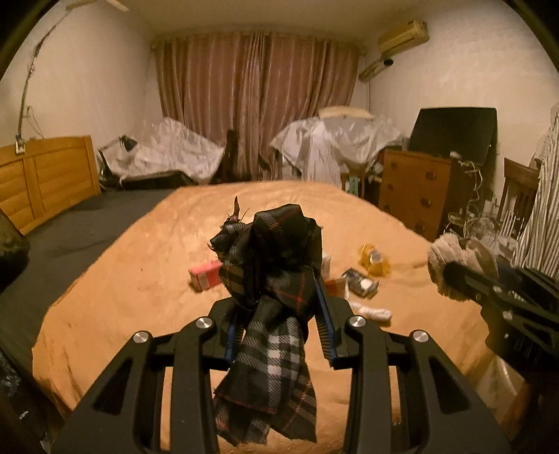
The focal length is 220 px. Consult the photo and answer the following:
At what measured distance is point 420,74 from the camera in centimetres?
135.9

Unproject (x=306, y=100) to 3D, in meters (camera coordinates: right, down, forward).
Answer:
(0.295, -1.618, 2.294)

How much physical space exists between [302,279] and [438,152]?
1744 mm

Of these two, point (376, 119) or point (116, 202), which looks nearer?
point (116, 202)

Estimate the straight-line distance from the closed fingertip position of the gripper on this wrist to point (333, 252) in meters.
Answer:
0.441

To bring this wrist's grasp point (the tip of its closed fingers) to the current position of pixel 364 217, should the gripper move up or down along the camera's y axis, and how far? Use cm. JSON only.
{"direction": "up", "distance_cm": 8.7}

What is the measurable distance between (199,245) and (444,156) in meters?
1.477

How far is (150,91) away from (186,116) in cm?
68.1

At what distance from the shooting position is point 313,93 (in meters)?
2.268

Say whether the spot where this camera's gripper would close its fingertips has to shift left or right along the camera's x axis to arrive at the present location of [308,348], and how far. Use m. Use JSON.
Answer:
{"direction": "right", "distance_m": 0.038}

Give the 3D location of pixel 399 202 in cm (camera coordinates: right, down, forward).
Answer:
(92.4, -22.5, 150.3)

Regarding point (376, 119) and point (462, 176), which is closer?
point (462, 176)

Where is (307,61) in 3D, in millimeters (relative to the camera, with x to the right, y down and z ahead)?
(314, -2145, 2071)

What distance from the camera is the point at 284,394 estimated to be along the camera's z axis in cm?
6.4

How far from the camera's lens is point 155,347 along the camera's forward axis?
6.2cm

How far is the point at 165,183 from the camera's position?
1505 mm

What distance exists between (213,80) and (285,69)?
87.7 cm

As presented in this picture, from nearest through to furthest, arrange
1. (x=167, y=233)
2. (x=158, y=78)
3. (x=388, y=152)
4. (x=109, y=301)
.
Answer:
(x=109, y=301)
(x=167, y=233)
(x=388, y=152)
(x=158, y=78)

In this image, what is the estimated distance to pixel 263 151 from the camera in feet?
7.950

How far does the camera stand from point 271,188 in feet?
4.098

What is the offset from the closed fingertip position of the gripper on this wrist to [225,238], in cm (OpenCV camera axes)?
(-2.8, -3.1, -2.5)

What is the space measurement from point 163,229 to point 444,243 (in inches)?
30.86

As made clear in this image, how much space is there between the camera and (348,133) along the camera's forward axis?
1897 mm

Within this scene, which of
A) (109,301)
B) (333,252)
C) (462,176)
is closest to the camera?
(109,301)

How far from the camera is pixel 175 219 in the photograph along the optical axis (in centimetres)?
77.5

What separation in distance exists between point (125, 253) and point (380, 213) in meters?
0.945

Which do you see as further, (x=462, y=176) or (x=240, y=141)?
(x=240, y=141)
